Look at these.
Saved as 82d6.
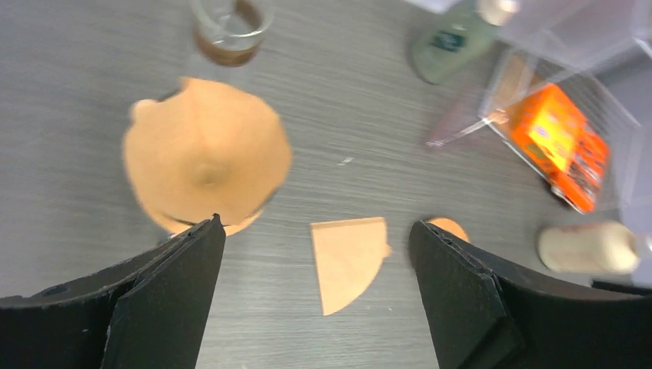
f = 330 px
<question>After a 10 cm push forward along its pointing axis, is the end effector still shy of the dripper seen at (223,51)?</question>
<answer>yes</answer>
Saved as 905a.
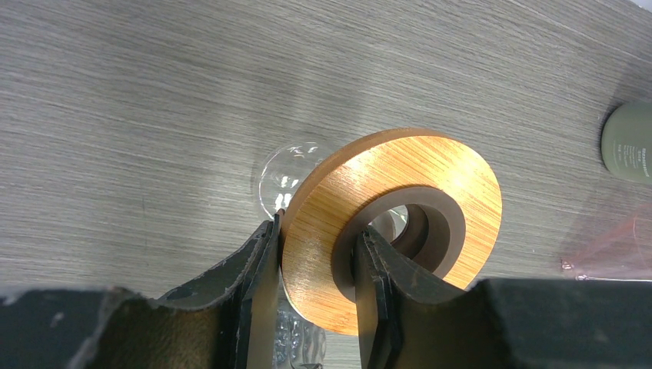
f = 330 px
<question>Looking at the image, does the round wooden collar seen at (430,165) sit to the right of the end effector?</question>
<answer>yes</answer>
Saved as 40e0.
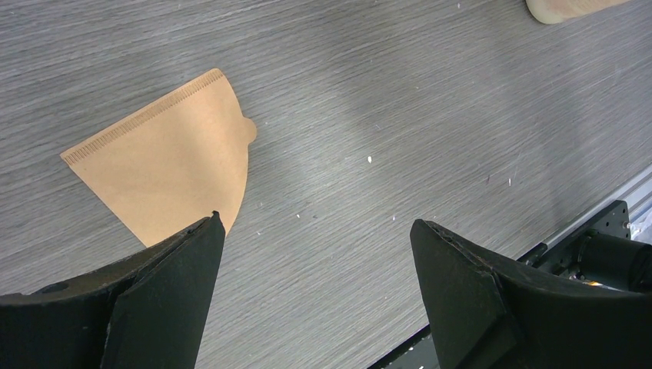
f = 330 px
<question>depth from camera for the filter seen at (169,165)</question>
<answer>It's 22.9 cm away.</answer>
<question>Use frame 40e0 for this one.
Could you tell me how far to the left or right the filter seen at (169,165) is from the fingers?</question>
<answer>Probably 10.5 cm left.</answer>
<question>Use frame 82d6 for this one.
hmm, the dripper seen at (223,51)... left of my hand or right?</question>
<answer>Left, I think.</answer>
